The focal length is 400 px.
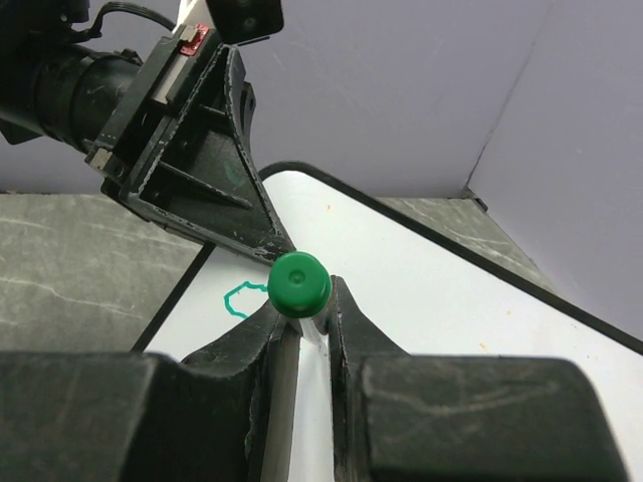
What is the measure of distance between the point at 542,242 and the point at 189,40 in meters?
0.550

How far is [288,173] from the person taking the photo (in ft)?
0.832

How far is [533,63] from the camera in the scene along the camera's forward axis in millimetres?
577

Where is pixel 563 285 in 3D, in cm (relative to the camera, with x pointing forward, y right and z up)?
(54.4, 32.5, -6.5)

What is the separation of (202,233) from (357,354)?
14.0cm

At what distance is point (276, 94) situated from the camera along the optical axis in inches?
20.32

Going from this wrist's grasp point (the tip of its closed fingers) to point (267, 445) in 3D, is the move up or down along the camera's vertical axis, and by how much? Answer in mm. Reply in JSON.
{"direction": "down", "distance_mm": 20}

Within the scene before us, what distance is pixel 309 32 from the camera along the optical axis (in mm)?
479

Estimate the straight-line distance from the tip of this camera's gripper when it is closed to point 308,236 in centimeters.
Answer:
9.1

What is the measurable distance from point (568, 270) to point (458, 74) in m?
0.318

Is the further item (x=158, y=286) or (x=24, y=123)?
(x=158, y=286)

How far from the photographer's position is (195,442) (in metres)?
0.046

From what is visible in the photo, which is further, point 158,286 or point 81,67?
point 158,286

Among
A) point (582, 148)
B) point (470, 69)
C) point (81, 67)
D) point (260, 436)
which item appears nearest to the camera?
point (260, 436)

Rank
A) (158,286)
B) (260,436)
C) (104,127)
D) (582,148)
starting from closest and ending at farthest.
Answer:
1. (260,436)
2. (104,127)
3. (158,286)
4. (582,148)

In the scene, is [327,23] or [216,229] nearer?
[216,229]

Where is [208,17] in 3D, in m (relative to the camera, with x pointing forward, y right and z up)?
(0.223, -0.069, 0.126)

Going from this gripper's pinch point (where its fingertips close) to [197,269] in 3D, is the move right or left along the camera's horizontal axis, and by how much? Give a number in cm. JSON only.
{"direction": "left", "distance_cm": 6.4}

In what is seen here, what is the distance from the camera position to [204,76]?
0.203 m

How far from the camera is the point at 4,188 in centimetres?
49.5

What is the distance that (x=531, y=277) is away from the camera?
54.2 cm

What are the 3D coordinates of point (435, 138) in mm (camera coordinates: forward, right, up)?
(634, 171, 162)

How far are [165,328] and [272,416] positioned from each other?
13.4 centimetres

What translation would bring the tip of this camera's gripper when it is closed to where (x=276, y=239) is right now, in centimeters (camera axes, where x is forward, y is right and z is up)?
(4.9, -2.1, 1.8)

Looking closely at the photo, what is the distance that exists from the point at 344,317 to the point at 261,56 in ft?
1.497

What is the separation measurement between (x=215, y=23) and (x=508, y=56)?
50.1 centimetres

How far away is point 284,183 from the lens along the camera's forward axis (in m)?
0.251
